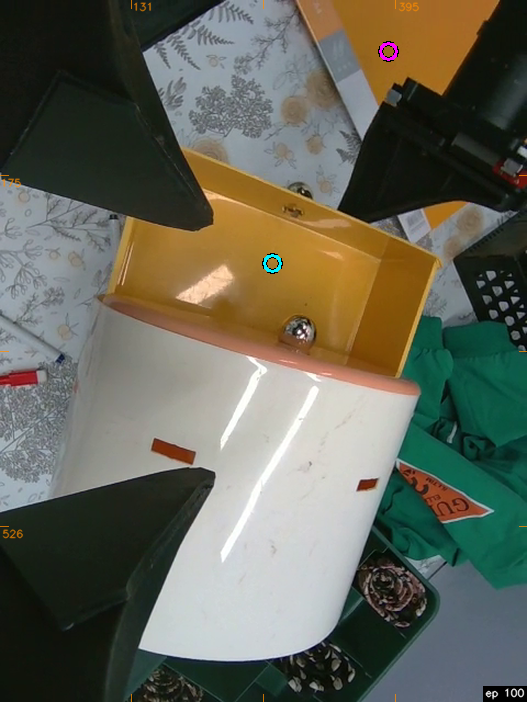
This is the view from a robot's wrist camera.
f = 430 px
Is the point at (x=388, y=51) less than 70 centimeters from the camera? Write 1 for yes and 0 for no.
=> 1
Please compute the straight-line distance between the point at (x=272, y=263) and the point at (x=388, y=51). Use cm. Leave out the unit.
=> 29.5
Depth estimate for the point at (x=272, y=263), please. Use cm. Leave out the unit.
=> 34.4
